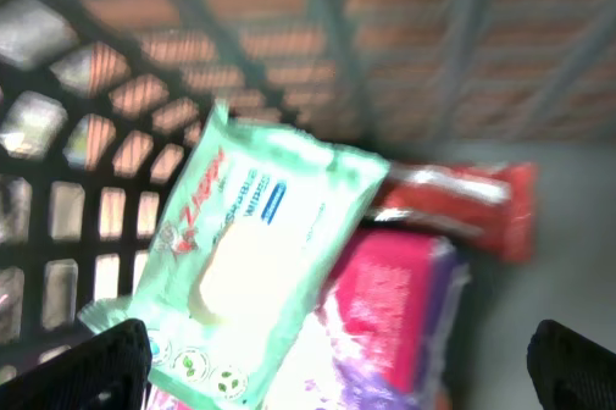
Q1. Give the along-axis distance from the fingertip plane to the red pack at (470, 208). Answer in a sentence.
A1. The forward distance from the fingertips along the tool axis to the red pack at (470, 208) is 11.6 centimetres.

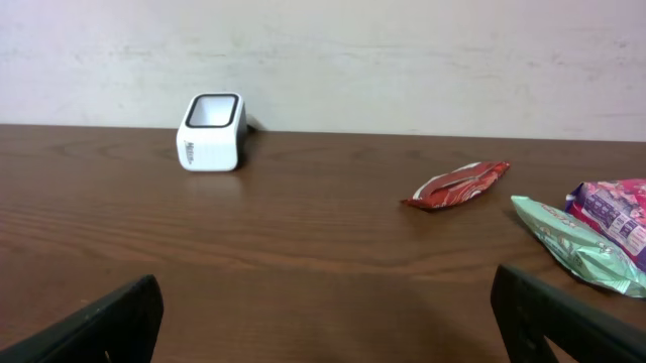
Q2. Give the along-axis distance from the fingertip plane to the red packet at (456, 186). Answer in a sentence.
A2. The forward distance from the fingertips along the tool axis to the red packet at (456, 186) is 29.6 centimetres.

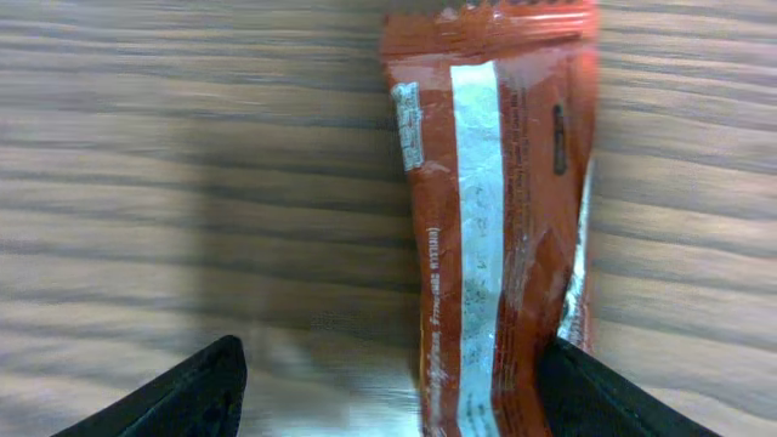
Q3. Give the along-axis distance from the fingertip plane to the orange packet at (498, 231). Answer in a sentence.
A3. The forward distance from the fingertips along the tool axis to the orange packet at (498, 231) is 1.4 centimetres.

